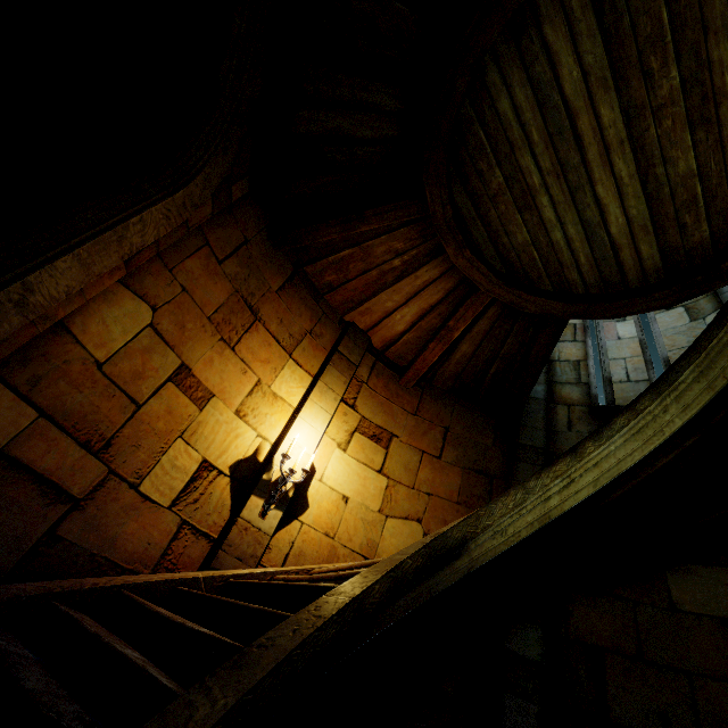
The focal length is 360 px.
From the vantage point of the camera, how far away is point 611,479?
127 inches

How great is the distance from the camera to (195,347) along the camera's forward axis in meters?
4.34

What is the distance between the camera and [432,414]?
662 centimetres

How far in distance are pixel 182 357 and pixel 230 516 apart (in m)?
1.93

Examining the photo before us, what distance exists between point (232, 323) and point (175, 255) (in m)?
1.07

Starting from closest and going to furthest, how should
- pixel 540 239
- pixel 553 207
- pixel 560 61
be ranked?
1. pixel 560 61
2. pixel 553 207
3. pixel 540 239

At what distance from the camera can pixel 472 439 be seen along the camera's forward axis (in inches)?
252

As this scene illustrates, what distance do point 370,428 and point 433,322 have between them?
204 cm

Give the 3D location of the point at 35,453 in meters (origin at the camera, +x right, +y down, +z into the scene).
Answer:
(-2.72, 0.74, 3.01)

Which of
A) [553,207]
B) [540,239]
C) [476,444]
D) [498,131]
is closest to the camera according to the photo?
[498,131]

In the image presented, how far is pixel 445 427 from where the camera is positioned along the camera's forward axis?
6508mm

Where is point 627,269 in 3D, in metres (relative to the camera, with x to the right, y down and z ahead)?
(3.06, -1.10, 4.23)

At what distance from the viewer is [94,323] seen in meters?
3.39

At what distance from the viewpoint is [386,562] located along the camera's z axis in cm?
242

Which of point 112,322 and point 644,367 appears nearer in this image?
point 112,322

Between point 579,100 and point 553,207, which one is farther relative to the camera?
point 553,207

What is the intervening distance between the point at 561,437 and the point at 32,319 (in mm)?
7140

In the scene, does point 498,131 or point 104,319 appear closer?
point 104,319

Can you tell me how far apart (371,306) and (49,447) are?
4551 mm

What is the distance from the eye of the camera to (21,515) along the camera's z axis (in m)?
2.91

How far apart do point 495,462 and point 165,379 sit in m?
5.10

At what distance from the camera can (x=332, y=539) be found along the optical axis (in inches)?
190

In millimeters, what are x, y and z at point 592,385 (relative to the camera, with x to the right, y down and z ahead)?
(4327, 399, 6906)
